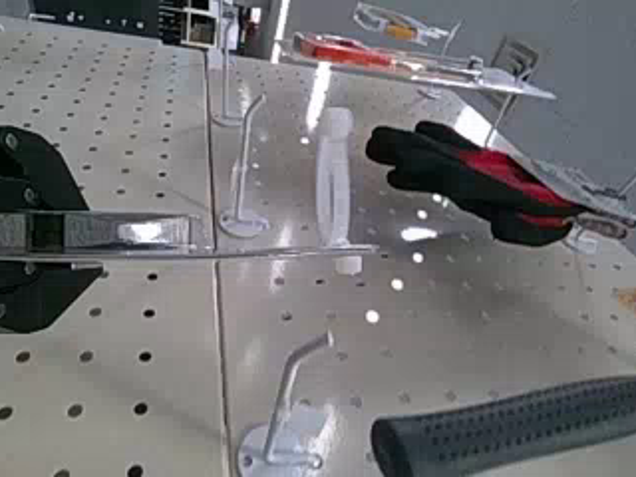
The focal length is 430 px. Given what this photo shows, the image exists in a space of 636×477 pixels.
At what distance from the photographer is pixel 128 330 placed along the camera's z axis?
0.738 ft

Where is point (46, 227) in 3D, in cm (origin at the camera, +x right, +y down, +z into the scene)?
(-6.6, -0.3, 9.8)

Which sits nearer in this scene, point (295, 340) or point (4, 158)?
point (4, 158)

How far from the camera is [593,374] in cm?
29.8

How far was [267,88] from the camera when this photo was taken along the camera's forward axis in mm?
540

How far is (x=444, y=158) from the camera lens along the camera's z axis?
288mm

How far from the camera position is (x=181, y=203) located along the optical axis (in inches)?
12.59

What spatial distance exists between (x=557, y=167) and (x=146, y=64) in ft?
1.506

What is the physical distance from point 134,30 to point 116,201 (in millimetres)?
4762

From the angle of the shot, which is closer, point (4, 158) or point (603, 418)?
point (4, 158)

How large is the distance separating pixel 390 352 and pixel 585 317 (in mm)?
179

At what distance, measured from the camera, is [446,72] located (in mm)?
466

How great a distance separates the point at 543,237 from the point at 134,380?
28.1 cm

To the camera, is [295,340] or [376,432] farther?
[295,340]

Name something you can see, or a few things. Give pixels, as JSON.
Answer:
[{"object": "card", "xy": [193, 235]}]

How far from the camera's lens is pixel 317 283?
0.296 metres

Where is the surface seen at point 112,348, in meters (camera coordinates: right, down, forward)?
(-0.107, 0.058, 0.214)

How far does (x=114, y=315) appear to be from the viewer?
0.230 meters
